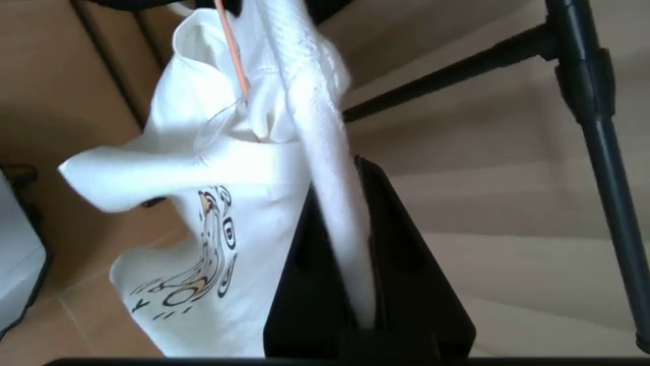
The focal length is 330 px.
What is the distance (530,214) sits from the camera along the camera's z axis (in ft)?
1.934

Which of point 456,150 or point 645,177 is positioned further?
point 456,150

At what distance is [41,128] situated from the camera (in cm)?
95.1

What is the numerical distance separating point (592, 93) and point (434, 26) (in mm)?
442

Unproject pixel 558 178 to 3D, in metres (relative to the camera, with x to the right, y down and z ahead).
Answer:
(0.384, -0.009, 0.530)

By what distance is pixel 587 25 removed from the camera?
0.230 metres

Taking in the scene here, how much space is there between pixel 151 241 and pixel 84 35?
2.271ft

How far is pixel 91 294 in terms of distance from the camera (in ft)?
3.334

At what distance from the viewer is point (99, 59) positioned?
3.420 feet

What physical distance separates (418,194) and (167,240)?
2.853 ft

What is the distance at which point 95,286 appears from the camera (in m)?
1.024

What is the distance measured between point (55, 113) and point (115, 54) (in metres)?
0.260

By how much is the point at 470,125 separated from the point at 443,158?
0.317ft

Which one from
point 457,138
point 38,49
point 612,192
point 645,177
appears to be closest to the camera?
point 612,192

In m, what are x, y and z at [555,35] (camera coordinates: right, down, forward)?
(0.173, -0.111, 0.242)

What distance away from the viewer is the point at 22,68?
0.929m

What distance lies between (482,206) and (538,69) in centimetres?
27.7

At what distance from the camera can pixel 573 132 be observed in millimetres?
493

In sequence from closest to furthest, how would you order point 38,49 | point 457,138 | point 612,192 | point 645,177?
point 612,192 → point 645,177 → point 457,138 → point 38,49

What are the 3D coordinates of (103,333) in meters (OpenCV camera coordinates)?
(-0.696, 0.475, 1.030)

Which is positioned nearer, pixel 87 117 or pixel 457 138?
pixel 457 138

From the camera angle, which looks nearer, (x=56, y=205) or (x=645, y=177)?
(x=645, y=177)

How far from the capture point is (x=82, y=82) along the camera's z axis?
101.4 centimetres
